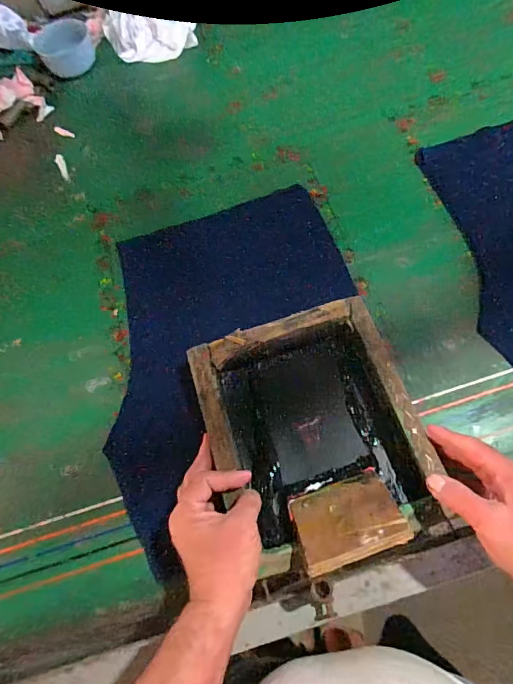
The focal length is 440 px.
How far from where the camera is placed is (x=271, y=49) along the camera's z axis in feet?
2.618

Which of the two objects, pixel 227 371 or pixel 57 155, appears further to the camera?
pixel 57 155

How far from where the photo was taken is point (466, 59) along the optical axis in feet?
2.517

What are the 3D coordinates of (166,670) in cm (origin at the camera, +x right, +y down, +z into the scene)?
(-7.5, 27.3, 36.7)

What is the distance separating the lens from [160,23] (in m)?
0.868

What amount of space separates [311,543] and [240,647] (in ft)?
0.486

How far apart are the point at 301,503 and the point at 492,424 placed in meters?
0.243

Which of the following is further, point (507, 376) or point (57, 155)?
point (57, 155)

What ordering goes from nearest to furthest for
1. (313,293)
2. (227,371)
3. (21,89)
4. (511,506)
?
1. (511,506)
2. (227,371)
3. (313,293)
4. (21,89)

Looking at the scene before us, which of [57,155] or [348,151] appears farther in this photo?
[57,155]

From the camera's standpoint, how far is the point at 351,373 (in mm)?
537

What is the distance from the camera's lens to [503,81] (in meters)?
0.764

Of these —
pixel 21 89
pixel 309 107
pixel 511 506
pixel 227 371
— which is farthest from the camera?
pixel 21 89

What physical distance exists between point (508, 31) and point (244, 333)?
2.377ft

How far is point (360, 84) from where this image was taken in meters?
0.761

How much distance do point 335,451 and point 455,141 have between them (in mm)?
520

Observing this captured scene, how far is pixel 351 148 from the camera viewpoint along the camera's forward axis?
71.9cm

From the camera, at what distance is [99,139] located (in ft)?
2.635

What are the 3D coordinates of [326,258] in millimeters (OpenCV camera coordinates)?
(104, -124, 653)

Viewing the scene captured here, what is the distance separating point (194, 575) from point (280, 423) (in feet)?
0.636

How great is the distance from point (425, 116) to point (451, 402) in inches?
19.01

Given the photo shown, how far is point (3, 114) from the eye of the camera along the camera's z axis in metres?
0.823

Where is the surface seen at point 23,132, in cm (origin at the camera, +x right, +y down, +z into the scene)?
(-43.6, -39.1, 82.4)
